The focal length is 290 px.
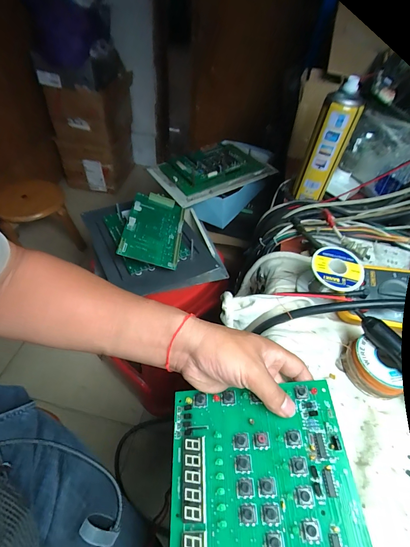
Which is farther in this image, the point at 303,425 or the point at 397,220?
the point at 397,220

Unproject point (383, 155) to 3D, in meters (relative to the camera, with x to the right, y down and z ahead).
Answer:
(0.360, -0.238, 0.583)

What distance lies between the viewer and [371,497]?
25.2cm

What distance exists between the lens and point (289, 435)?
0.272m

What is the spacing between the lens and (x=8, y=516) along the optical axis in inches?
9.94

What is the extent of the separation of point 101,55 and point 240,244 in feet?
2.992

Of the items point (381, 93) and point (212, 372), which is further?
point (381, 93)

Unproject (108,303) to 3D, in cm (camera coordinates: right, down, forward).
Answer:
(-9.9, 3.0, 29.4)

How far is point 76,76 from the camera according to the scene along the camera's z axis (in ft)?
3.673

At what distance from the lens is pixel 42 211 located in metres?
1.123

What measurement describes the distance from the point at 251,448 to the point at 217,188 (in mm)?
619

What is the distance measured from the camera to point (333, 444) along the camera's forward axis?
26.0cm

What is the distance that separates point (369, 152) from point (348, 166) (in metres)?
0.044

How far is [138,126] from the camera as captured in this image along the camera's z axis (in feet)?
5.384

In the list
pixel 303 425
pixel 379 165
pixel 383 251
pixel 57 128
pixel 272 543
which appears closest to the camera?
pixel 272 543

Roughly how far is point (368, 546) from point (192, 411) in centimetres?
17.2

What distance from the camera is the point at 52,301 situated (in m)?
0.284

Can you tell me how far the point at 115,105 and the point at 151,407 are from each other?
49.39 inches

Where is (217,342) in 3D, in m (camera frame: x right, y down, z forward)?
(0.012, 0.065, 0.273)

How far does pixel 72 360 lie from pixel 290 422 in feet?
2.810

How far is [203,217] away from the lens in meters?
0.777

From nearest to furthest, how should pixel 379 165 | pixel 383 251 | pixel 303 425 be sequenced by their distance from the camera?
pixel 303 425 < pixel 383 251 < pixel 379 165

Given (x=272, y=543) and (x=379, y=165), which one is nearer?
(x=272, y=543)
